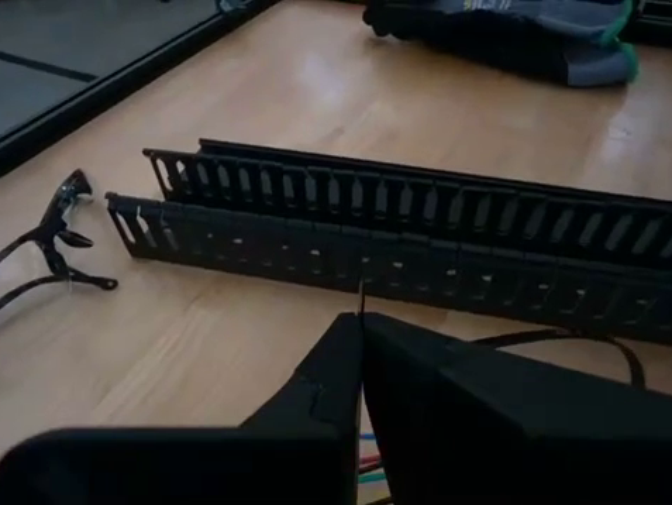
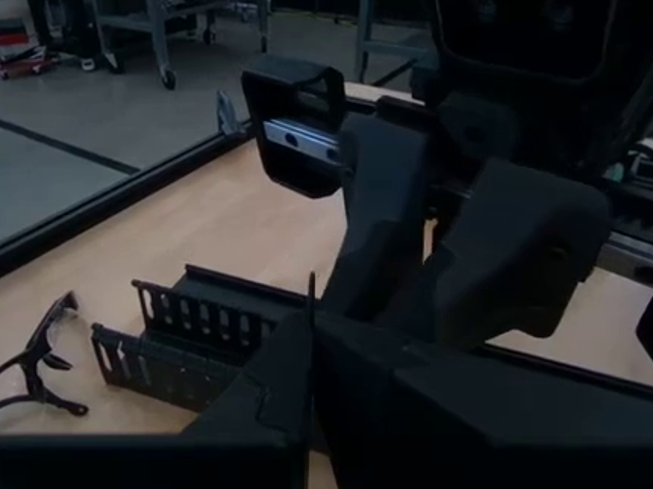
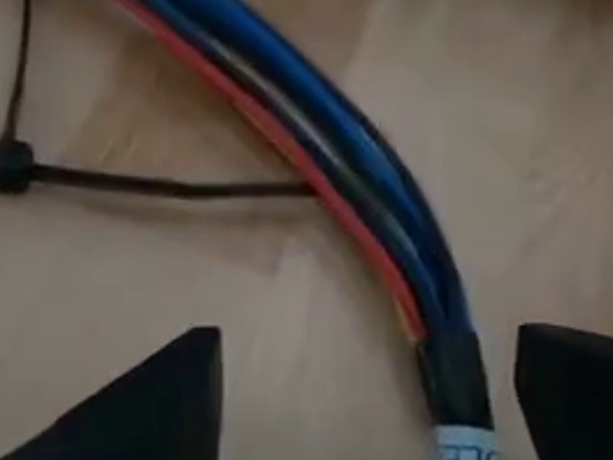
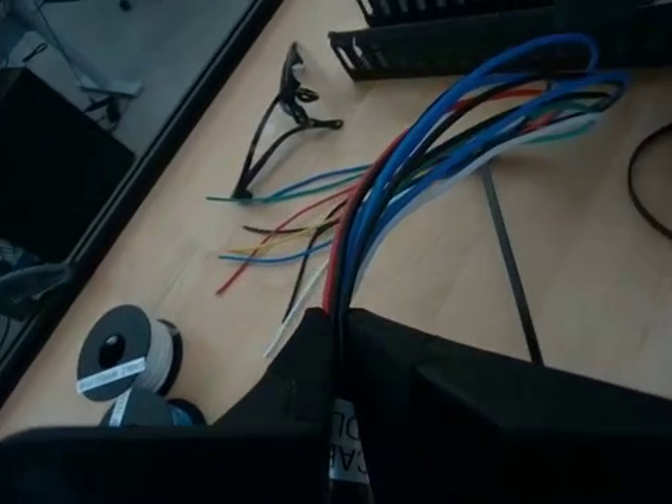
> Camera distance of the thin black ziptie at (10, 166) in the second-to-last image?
Roughly 127 millimeters.
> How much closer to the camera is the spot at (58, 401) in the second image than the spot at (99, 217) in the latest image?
133 millimeters.
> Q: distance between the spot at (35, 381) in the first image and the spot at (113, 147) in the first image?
Roughly 208 millimeters.
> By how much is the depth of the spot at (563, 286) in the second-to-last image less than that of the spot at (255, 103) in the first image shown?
260 millimeters.
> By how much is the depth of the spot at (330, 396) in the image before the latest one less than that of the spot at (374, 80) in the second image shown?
3147 millimeters.
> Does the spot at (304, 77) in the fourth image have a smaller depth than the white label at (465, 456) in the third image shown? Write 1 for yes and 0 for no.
0
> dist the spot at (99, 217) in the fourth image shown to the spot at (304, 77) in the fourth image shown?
Roughly 225 millimeters.
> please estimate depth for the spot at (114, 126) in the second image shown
Roughly 2659 millimeters.
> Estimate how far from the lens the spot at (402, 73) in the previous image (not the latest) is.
Roughly 161 millimeters.
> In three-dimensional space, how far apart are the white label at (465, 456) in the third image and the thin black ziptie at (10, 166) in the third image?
Roughly 89 millimeters.
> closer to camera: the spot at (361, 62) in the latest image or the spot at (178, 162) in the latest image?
The spot at (361, 62) in the latest image.
